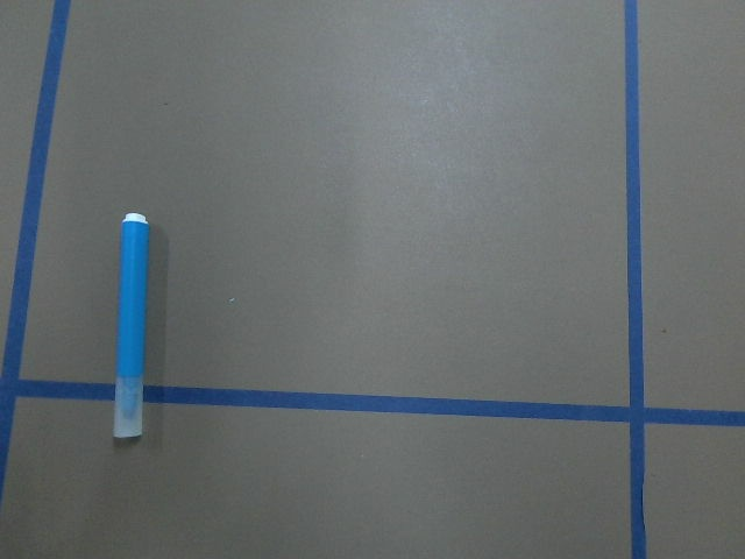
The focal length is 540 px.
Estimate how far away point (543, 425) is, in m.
0.347
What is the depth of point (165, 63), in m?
0.355
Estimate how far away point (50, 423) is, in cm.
31.5
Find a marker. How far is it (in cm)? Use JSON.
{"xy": [135, 230], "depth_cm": 32.5}
